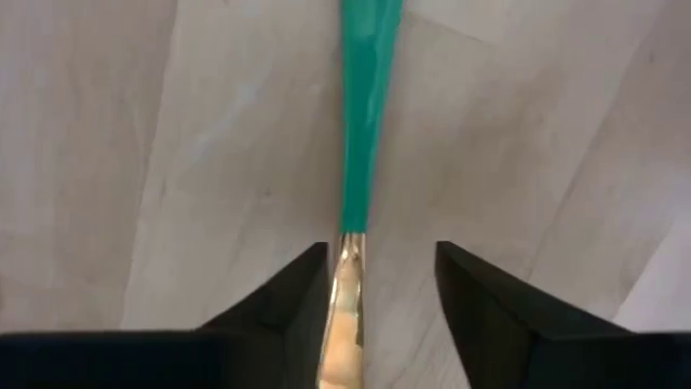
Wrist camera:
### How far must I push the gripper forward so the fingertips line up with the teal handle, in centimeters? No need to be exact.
approx. 2cm

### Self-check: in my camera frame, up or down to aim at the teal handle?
up

